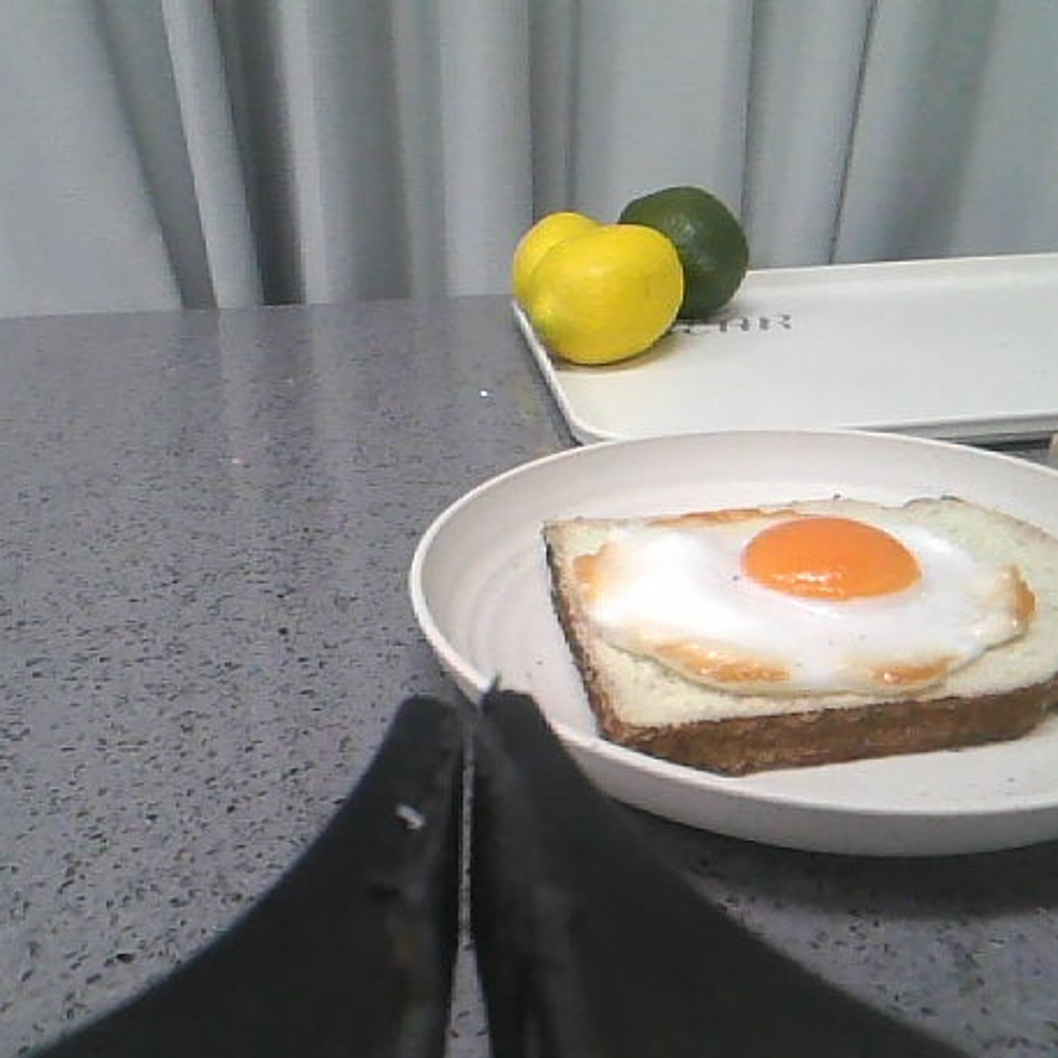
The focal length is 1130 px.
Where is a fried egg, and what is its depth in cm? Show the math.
Pixel: (809, 593)
Opposite edges: (584, 601), (1033, 601)
Size in the image = 1033 − 584 = 449 px
Actual size ≈ 10.8 cm
Distance = focal length × actual size / size in the image = 1130 × 10.8 / 449 = 27.2 cm
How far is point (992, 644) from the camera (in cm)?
26.1
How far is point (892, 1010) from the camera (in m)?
0.193
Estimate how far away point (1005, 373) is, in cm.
50.4
